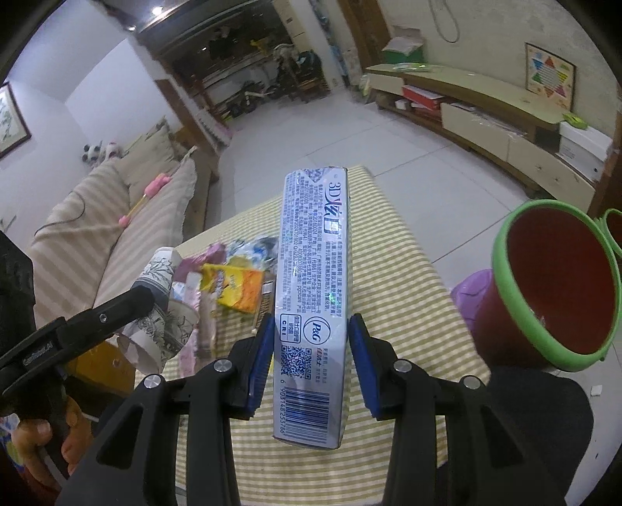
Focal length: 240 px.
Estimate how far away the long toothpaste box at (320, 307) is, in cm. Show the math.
Real size ≈ 3.6 cm
Edge pixels: (274, 305), (350, 309)
Apparent size = √((350 − 274)² + (309 − 305)²) = 76 px
Depth = focal length × real size / apparent size = 240 × 3.6 / 76 = 11.4 cm
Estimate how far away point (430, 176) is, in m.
1.021
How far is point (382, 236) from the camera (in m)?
0.333
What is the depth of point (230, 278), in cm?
33.1
